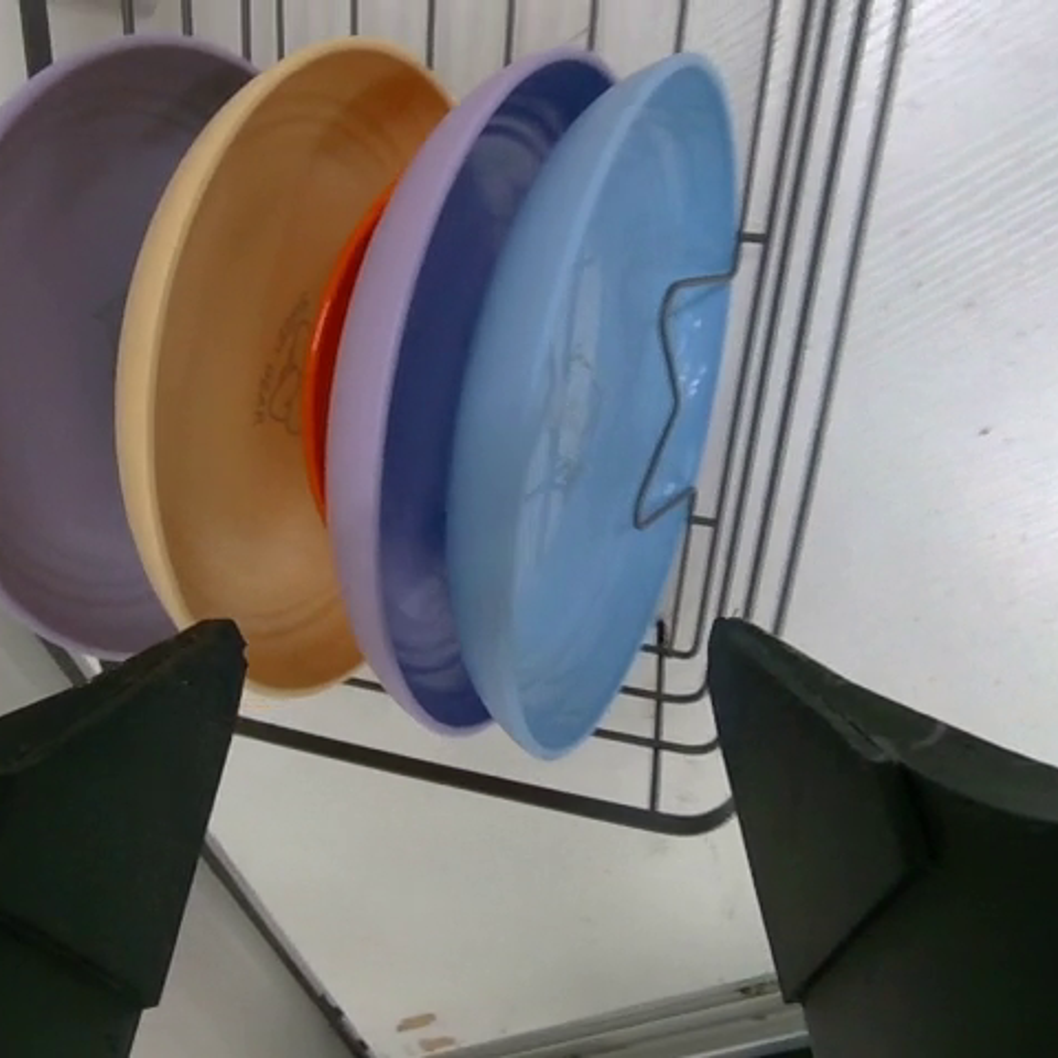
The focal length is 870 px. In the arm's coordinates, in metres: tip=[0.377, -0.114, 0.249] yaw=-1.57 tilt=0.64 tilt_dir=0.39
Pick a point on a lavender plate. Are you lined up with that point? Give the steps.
Lavender plate: pixel (391, 463)
Where the gripper would land if lowered straight down: (514, 578)
Error right in the image ~ -0.027 m
Error up in the image ~ 0.022 m
Image right, in the arm's axes = (cos(yaw), sin(yaw)) = (cos(-1.57), sin(-1.57)) = (0.001, -1.000)
Image up, in the arm's axes = (-sin(yaw), cos(yaw)) = (1.000, 0.001)
Move = error right * image right + error up * image up = -0.027 * (0.001, -1.000) + 0.022 * (1.000, 0.001) = (0.022, 0.027) m
Goal = tip + move = (0.377, -0.114) + (0.022, 0.027) = (0.399, -0.087) m
Distance to move = sqrt(0.022**2 + 0.027**2) = 0.035 m
Lined up (within 0.02 m)? 0.035 >= 0.02, so no
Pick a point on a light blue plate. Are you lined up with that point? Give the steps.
Light blue plate: pixel (596, 397)
Where the gripper would land if lowered straight down: (514, 578)
Error right in the image ~ -0.001 m
Error up in the image ~ 0.024 m
Image right, in the arm's axes = (cos(yaw), sin(yaw)) = (cos(-1.57), sin(-1.57)) = (0.001, -1.000)
Image up, in the arm's axes = (-sin(yaw), cos(yaw)) = (1.000, 0.001)
Move = error right * image right + error up * image up = -0.001 * (0.001, -1.000) + 0.024 * (1.000, 0.001) = (0.024, 0.001) m
Goal = tip + move = (0.377, -0.114) + (0.024, 0.001) = (0.401, -0.113) m
Distance to move = sqrt(0.024**2 + 0.001**2) = 0.024 m
Lined up (within 0.02 m)? 0.024 >= 0.02, so no
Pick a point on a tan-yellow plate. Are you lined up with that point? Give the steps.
Tan-yellow plate: pixel (232, 375)
Where the gripper would land if lowered straight down: (514, 578)
Error right in the image ~ -0.091 m
Error up in the image ~ 0.034 m
Image right, in the arm's axes = (cos(yaw), sin(yaw)) = (cos(-1.57), sin(-1.57)) = (0.001, -1.000)
Image up, in the arm's axes = (-sin(yaw), cos(yaw)) = (1.000, 0.001)
Move = error right * image right + error up * image up = -0.091 * (0.001, -1.000) + 0.034 * (1.000, 0.001) = (0.034, 0.091) m
Goal = tip + move = (0.377, -0.114) + (0.034, 0.091) = (0.411, -0.023) m
Distance to move = sqrt(0.034**2 + 0.091**2) = 0.097 m
Lined up (within 0.02 m)? 0.097 >= 0.02, so no
